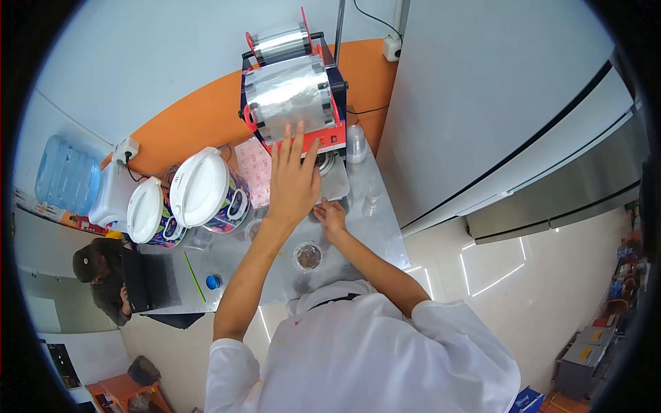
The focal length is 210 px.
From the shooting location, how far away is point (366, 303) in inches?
14.52

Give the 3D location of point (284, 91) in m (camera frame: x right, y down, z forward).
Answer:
(-0.081, -0.187, 0.292)

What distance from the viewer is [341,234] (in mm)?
514

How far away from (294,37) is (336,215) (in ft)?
1.51

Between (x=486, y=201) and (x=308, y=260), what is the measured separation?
51.4 centimetres

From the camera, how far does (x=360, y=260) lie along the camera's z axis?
47.7 cm

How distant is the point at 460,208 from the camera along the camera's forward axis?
21.27 inches

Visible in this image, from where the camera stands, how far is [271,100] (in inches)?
11.69

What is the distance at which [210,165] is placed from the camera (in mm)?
553

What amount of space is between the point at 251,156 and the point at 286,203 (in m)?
0.55

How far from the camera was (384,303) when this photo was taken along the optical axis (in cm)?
39.5

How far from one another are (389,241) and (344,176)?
0.27 metres

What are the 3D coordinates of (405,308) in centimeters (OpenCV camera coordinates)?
(14.8, 21.1, 39.4)

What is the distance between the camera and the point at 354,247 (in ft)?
1.63

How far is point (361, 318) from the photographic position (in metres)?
0.31

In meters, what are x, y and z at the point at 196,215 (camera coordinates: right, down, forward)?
(-0.413, 0.020, 0.532)
